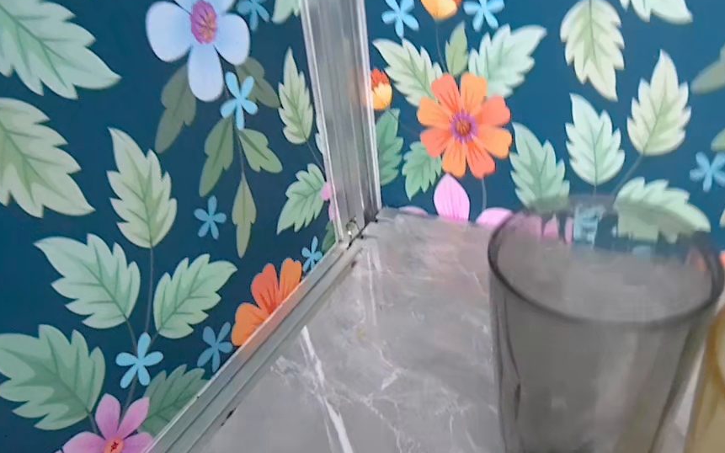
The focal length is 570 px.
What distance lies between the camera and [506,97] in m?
0.475

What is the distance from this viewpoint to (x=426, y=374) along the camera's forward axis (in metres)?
0.354

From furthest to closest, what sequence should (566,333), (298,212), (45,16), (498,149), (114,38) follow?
(298,212), (498,149), (114,38), (45,16), (566,333)

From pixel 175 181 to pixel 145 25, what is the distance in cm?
9.0

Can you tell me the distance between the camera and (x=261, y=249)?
491 millimetres

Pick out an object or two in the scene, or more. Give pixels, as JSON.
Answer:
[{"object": "grey glass", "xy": [598, 391]}]

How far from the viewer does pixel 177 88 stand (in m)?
0.397

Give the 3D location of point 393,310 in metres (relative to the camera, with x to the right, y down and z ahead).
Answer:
(0.025, 0.058, 0.412)

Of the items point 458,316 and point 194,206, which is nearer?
point 458,316

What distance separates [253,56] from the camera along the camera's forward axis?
0.456 meters

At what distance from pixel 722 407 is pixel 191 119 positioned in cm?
36.1

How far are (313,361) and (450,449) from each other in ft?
0.373

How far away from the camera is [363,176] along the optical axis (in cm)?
56.5

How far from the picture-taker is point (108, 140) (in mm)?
360

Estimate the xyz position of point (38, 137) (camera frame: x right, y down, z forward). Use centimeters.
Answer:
(-16.1, -4.1, 32.5)

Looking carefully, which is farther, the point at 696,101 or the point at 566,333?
the point at 696,101

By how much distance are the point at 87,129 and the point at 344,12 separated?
0.773ft

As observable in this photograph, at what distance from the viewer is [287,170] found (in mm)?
510
